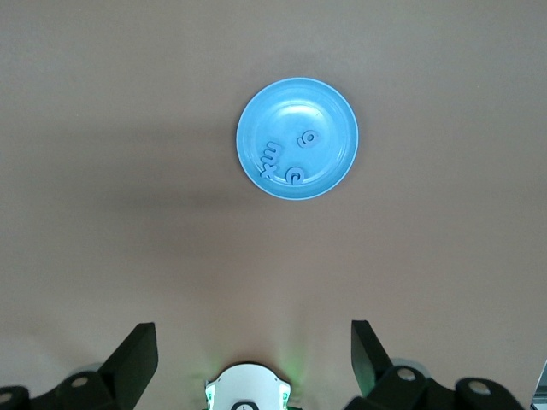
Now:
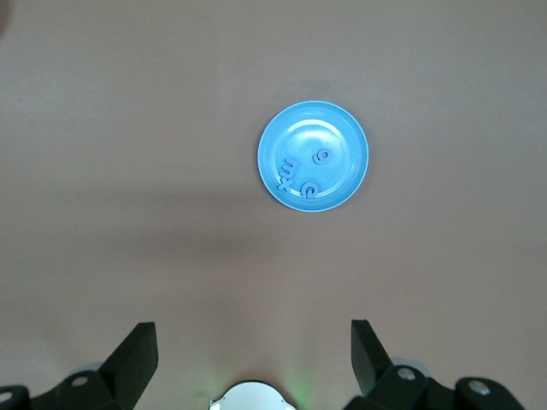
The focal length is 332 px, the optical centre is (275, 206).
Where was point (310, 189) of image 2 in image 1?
[296, 175]
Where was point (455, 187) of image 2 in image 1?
[451, 166]
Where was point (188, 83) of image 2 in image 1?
[152, 61]
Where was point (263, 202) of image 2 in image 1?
[246, 190]
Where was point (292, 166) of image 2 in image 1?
[275, 150]
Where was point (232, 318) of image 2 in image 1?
[221, 306]
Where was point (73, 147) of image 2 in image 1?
[31, 139]
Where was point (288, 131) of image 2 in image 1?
[269, 111]
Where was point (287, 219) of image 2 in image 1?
[273, 206]
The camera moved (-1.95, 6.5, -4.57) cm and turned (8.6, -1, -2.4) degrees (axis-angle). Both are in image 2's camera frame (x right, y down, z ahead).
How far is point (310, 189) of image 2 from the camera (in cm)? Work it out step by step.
In image 1: (296, 175)
Lens distortion: small
Without the rotation = (296, 175) rotated by (-8.6, 1, 2.4) degrees = (302, 226)
Shift in y = 226 − 189 = 37 px
Pixels from centre = 226 − 206 = 20 px
Depth = (focal length × move down − pixels from centre × move ahead) / shift = (332 × 6.5 − 20 × (-4.57)) / 37 = (2158 − (-91.4)) / 37 = 2249.4 / 37 = 60.8 cm
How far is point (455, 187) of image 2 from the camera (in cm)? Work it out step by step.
In image 1: (451, 166)
Lens distortion: small
Without the rotation = (451, 166) rotated by (-8.6, 1, 2.4) degrees = (458, 223)
Shift in y = 223 − 187 = 36 px
Pixels from centre = 223 − 206 = 17 px
Depth = (focal length × move down − pixels from centre × move ahead) / shift = (332 × 6.5 − 17 × (-4.57)) / 36 = (2158 − (-77.69)) / 36 = 2235.69 / 36 = 62.1 cm
